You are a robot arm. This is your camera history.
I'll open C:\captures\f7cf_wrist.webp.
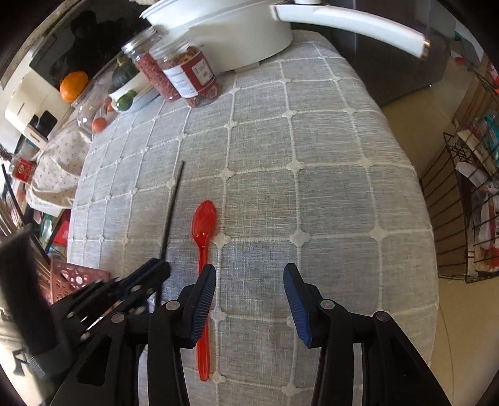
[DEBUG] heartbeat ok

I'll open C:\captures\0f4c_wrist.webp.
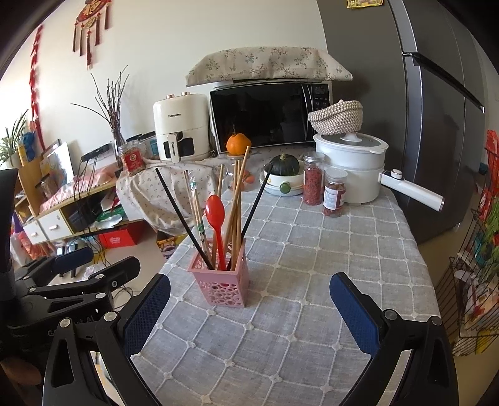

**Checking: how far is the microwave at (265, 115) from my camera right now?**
623 millimeters.

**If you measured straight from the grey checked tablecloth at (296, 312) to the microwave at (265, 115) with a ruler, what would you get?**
627 millimeters.

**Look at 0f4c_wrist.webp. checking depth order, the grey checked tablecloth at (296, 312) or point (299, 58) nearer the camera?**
The grey checked tablecloth at (296, 312).

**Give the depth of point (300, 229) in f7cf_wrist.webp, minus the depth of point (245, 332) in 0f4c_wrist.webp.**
-105 millimeters.

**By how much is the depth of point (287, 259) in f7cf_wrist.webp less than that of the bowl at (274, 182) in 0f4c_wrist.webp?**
410 millimeters.

